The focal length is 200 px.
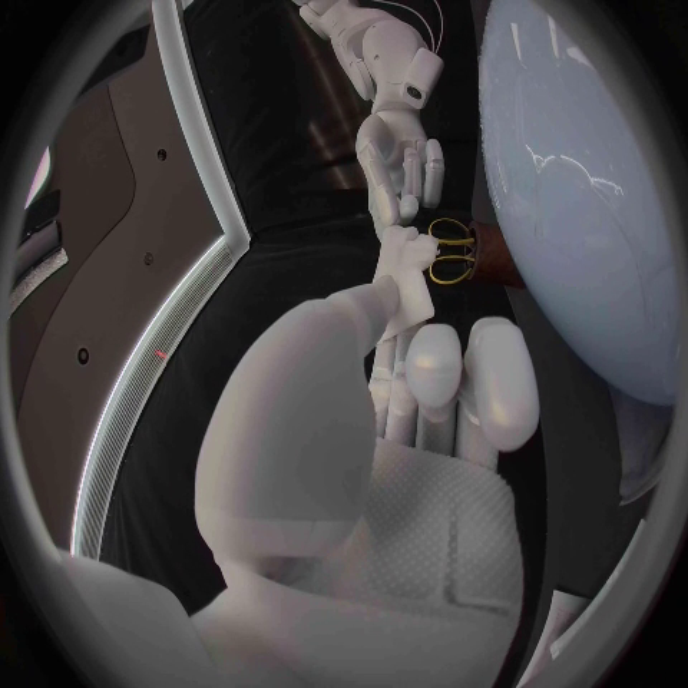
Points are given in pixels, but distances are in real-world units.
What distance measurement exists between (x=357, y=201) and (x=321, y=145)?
0.365m

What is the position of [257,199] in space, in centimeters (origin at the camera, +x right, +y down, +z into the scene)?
(-69.3, -91.3, 127.8)

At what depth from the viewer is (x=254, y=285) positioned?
1.137 m

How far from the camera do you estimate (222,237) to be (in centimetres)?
125.0

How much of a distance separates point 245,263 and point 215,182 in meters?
0.563

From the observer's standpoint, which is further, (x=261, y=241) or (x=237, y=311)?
(x=261, y=241)

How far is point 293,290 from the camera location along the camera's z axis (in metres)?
0.991

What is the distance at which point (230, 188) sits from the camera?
116.2 centimetres

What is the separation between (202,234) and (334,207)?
0.964 metres

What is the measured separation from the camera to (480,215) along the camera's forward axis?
445mm

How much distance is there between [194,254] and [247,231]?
1.606 ft

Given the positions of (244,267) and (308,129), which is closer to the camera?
(308,129)

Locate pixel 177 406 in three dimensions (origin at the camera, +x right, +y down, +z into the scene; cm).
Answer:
(-90.0, 26.1, 79.1)

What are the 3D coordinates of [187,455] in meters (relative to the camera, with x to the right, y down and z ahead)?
(-0.692, 0.383, 0.633)

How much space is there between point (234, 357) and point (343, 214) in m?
0.978

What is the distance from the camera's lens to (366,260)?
95.8 centimetres

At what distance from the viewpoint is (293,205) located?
1.249m

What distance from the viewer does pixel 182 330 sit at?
1.099 metres

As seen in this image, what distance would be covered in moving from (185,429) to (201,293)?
2.798 ft

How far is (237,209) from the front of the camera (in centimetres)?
127.7

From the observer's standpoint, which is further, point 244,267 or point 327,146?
point 244,267
